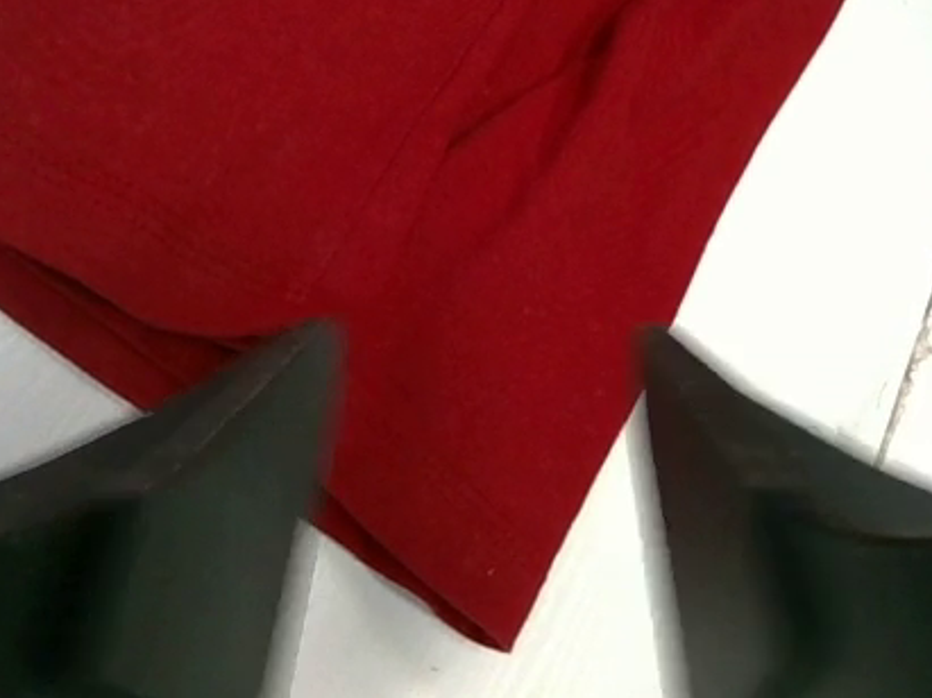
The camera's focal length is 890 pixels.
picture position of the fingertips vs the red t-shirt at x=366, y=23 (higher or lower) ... lower
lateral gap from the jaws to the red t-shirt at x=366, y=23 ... left by 3.6 centimeters
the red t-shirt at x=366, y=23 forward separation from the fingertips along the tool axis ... 11.5 centimeters
